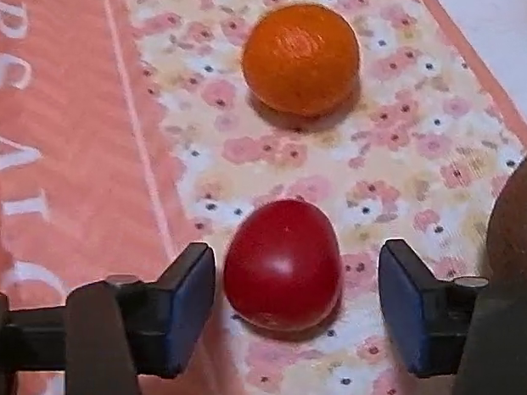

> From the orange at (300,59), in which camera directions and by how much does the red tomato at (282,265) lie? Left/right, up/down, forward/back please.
5 mm left, 52 mm down, 37 mm back.
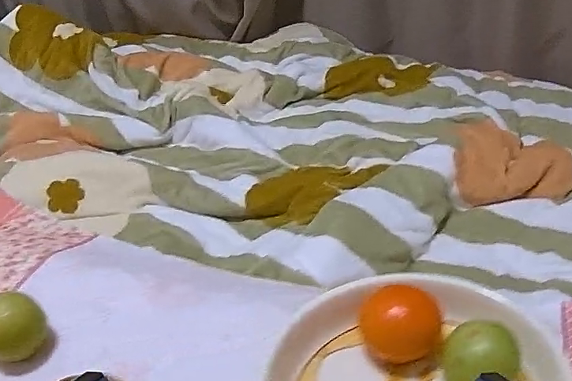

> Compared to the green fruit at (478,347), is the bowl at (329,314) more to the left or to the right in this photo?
Left.
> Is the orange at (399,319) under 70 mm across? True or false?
True.
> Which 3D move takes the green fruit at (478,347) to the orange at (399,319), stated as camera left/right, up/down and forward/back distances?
44 mm left, 15 mm up, 33 mm forward.
